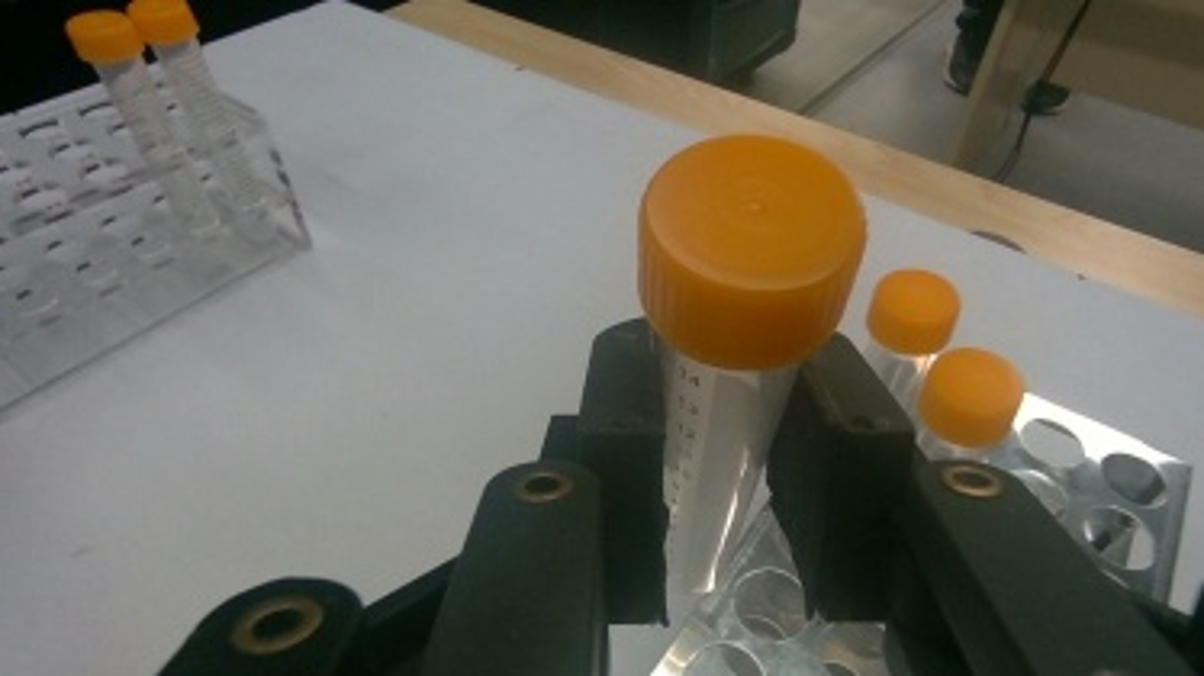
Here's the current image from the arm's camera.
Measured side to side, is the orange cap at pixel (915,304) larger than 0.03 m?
No.

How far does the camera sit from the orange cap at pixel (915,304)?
The orange cap at pixel (915,304) sits about 0.166 m away.

